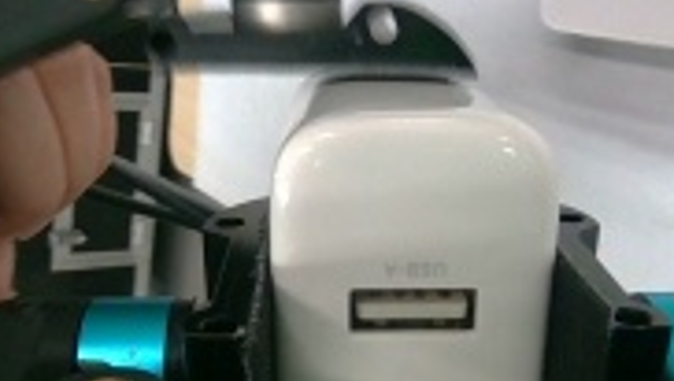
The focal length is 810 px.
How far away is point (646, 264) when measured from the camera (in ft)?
0.864

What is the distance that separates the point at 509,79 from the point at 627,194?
2.68 inches

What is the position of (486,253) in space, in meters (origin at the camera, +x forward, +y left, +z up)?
(0.091, -0.017, -0.007)

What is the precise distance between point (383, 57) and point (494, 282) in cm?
3.1

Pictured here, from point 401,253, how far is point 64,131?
0.102 meters

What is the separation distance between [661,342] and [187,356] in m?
0.048

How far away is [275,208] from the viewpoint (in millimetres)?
92

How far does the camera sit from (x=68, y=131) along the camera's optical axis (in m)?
0.168

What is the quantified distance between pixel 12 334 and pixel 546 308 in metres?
0.086

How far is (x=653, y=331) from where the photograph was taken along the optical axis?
0.264 ft

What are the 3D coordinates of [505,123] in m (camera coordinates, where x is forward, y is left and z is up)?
(0.090, -0.018, 0.007)

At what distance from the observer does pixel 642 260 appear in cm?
26.5

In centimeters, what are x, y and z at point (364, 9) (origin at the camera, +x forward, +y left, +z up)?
(10.6, -0.3, 2.3)

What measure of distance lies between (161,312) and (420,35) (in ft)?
0.155

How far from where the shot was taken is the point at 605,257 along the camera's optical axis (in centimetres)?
27.7

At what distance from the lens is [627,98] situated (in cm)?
27.0

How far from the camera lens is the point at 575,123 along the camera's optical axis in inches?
11.29

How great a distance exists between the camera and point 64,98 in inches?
6.53
